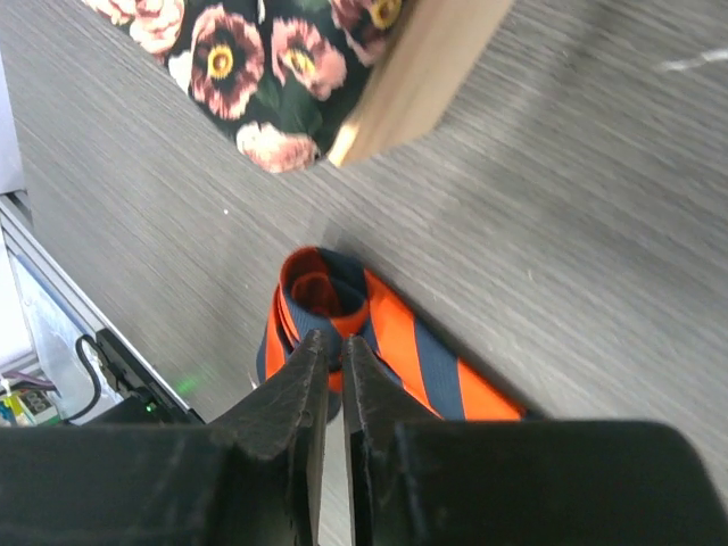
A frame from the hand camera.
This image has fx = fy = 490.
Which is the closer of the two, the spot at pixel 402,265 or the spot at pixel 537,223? The spot at pixel 537,223, I think.
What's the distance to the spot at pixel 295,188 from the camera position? It's about 23.1 cm away.
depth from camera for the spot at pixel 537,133 15.6 cm from the camera.
